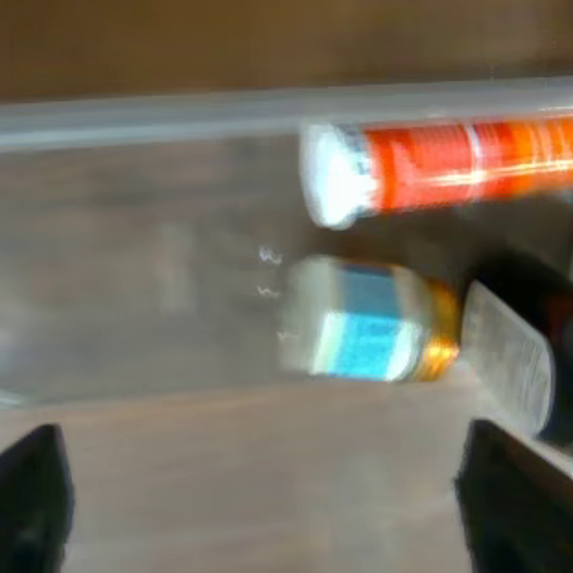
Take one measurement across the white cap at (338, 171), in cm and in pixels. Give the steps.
True size ≈ 3.2 cm
Endpoints: (338, 126), (338, 227)
Size in pixels = 227 - 126 = 101 px
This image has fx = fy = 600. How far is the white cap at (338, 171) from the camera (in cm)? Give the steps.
Distance from the camera = focal length × true size / size in pixels = 600 × 3.2 / 101 = 19.0 cm
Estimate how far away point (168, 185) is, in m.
0.211
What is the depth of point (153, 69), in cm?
19.8
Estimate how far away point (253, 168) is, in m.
0.213
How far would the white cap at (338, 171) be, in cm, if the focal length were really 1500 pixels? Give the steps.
Distance from the camera = focal length × true size / size in pixels = 1500 × 3.2 / 101 = 47.5 cm
